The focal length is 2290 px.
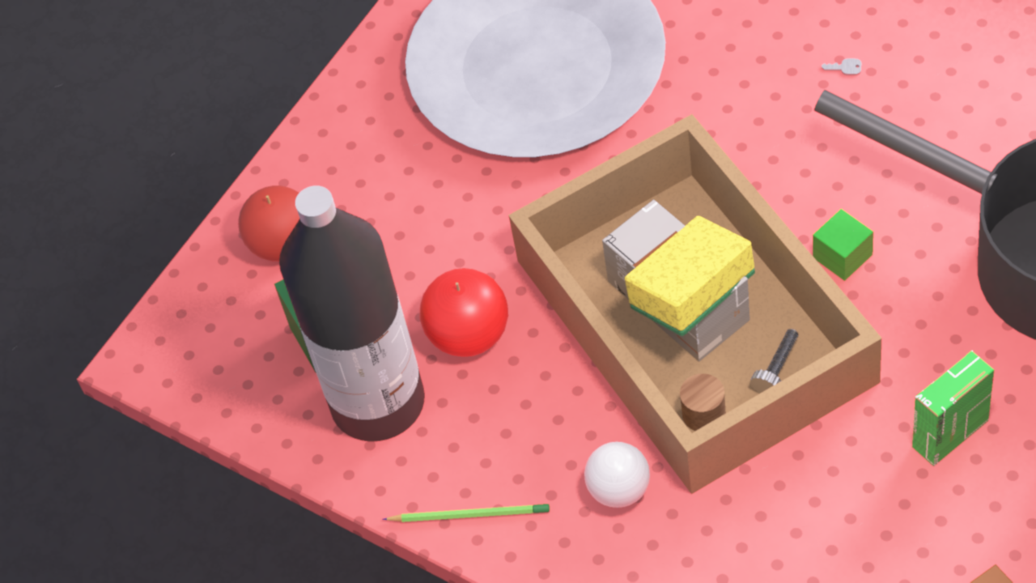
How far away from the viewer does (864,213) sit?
2141 mm

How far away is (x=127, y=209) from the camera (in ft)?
10.498

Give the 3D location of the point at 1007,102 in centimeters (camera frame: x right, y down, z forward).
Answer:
(46.8, -18.1, 219.3)

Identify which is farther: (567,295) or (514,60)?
(514,60)

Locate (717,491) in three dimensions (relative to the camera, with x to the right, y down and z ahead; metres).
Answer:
(0.174, 0.174, 1.997)

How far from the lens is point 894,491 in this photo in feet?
6.488

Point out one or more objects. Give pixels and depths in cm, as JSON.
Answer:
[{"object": "plate", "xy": [533, 70], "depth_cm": 227.5}, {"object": "cylinder", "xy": [702, 400], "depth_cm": 200.3}]

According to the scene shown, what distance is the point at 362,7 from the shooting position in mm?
3357

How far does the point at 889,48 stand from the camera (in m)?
2.245

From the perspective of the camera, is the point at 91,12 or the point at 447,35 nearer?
the point at 447,35

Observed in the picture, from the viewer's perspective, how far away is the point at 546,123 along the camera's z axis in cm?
223.6

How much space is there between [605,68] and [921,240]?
0.367 metres

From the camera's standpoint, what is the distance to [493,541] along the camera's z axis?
1.995 metres

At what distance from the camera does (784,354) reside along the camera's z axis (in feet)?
6.699

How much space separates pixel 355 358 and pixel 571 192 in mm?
283

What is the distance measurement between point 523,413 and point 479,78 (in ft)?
1.273

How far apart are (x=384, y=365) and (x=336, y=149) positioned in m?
0.353

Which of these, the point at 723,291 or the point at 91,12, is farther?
the point at 91,12
